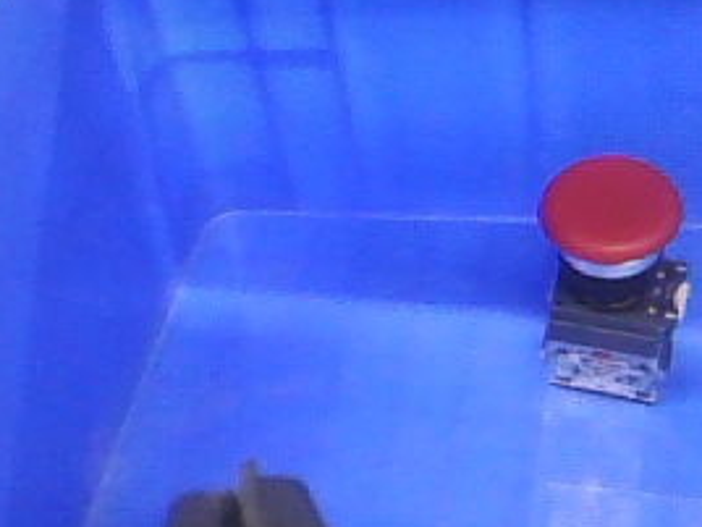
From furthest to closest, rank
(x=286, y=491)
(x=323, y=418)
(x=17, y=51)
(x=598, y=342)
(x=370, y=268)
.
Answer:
(x=370, y=268) > (x=323, y=418) > (x=598, y=342) > (x=17, y=51) > (x=286, y=491)

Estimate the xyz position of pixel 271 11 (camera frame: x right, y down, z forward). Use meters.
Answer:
(-0.025, -0.080, 0.405)

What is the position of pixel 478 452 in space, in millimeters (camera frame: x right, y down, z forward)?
(38, 57, 394)

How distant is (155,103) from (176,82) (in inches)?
0.43

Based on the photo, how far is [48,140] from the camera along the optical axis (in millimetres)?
365

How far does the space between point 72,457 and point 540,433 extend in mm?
141

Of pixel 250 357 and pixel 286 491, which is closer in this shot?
pixel 286 491

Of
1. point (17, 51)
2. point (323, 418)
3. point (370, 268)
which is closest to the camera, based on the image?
point (17, 51)

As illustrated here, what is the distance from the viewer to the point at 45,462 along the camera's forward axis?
0.367 metres

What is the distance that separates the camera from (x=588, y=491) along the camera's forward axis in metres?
0.380

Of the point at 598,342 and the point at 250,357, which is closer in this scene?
the point at 598,342

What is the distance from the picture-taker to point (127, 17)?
404mm

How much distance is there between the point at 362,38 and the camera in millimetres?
405

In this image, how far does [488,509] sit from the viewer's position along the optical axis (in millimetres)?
381

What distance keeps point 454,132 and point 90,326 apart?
13.5cm

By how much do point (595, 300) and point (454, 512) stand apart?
7.4cm

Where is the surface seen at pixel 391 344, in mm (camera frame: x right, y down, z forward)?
(13, 27, 425)

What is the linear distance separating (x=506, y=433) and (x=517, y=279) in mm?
60

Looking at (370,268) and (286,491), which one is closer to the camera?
(286,491)

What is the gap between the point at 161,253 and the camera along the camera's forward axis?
0.444 meters

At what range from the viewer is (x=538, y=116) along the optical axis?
0.414 meters

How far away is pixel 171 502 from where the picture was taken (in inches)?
15.59

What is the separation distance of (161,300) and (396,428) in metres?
0.098
